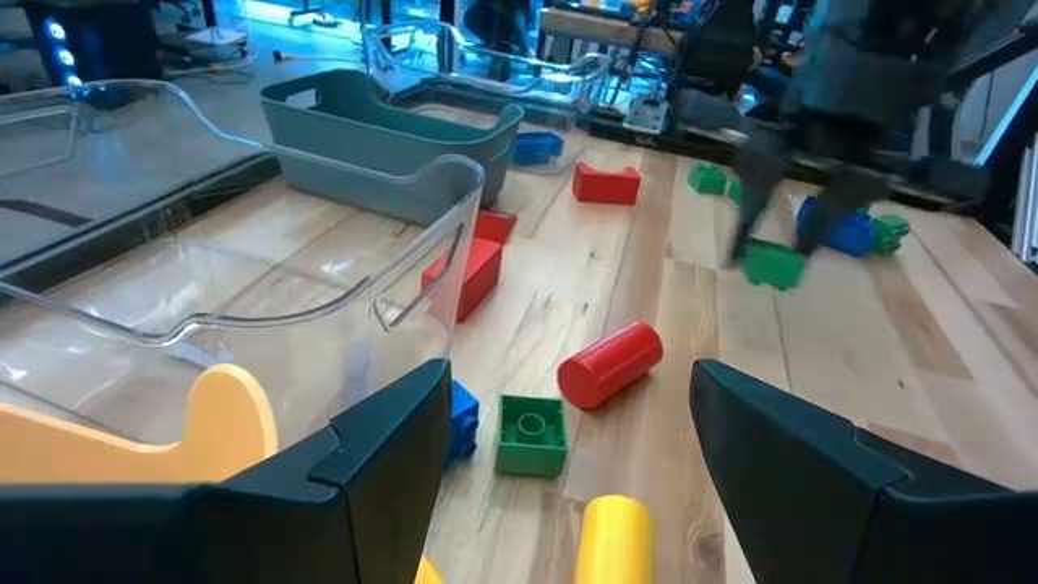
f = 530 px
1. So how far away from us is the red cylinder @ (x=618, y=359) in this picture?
Around 28.4 cm
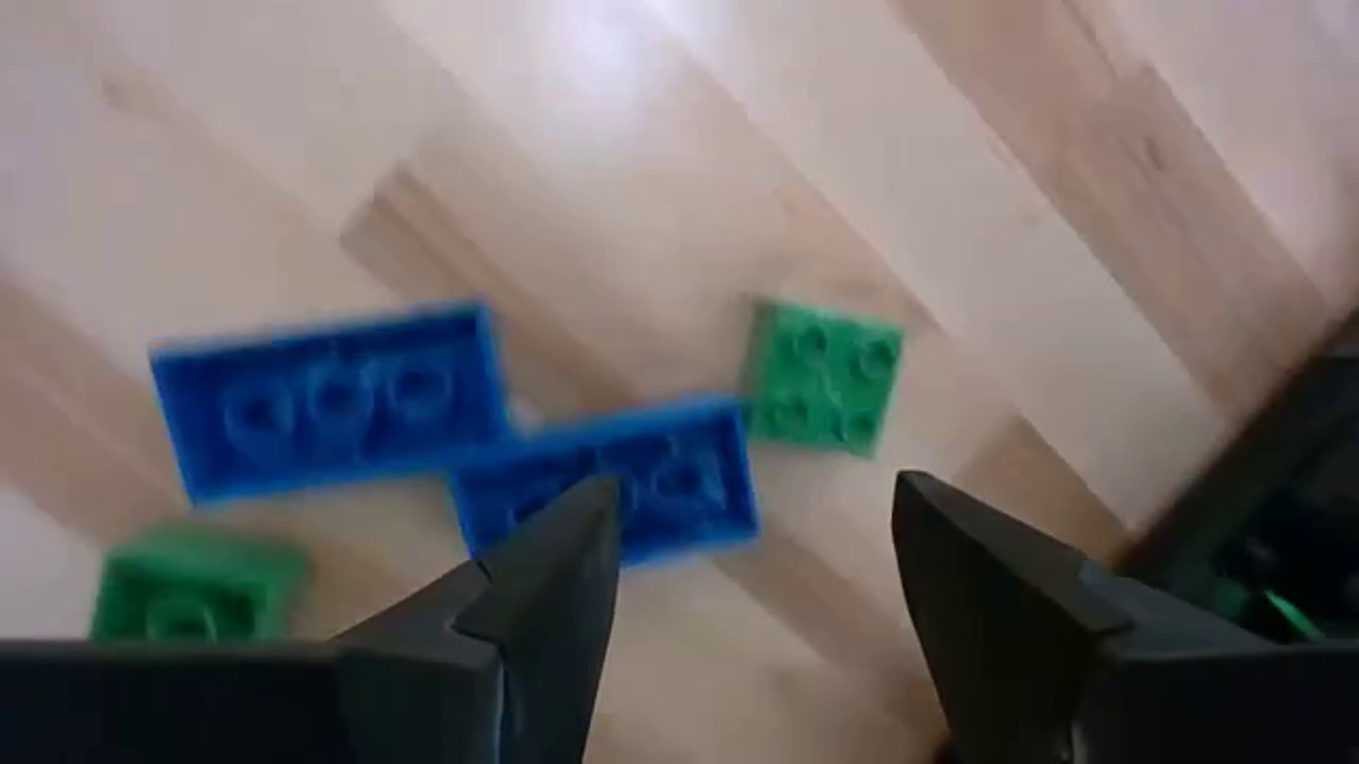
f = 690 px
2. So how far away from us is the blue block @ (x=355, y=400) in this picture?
Around 14.4 cm
